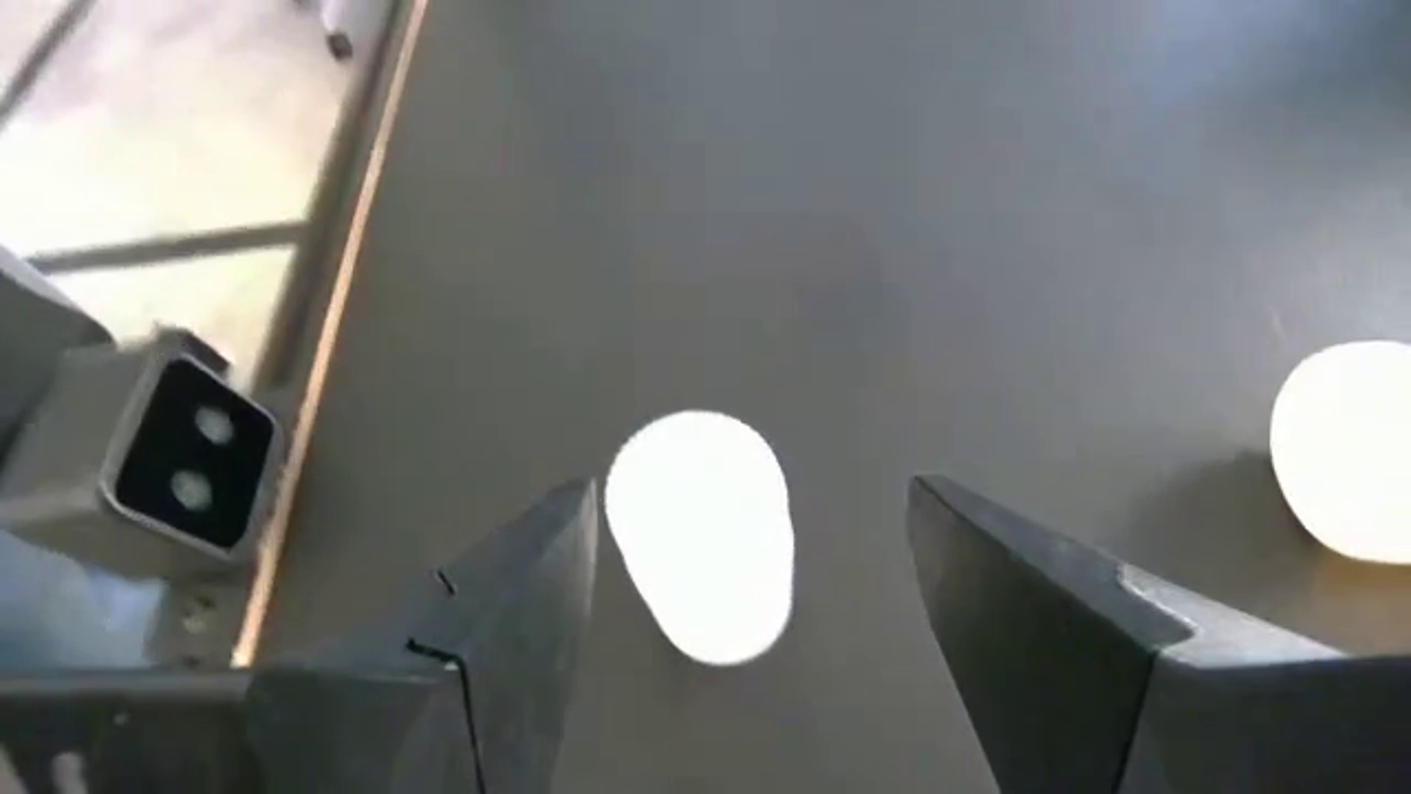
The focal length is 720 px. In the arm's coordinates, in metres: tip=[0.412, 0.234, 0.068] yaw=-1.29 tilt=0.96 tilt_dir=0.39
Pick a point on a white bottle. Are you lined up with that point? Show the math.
White bottle: pixel (704, 532)
Going straight down, the gripper lands at: (795, 645)
Error right in the picture ~ -0.012 m
Error up in the picture ~ 0.004 m
Picture right, in the arm's axes = (cos(yaw), sin(yaw)) = (cos(-1.29), sin(-1.29)) = (0.277, -0.961)
Picture up, in the arm's axes = (-sin(yaw), cos(yaw)) = (0.961, 0.277)
Move = error right * picture right + error up * picture up = -0.012 * (0.277, -0.961) + 0.004 * (0.961, 0.277) = (0.001, 0.013) m
New position = tip + move = (0.412, 0.234) + (0.001, 0.013) = (0.413, 0.247) m
Distance to move = sqrt(0.001**2 + 0.013**2) = 0.013 m
Lined up (within 0.02 m)? 0.013 < 0.02, so yes
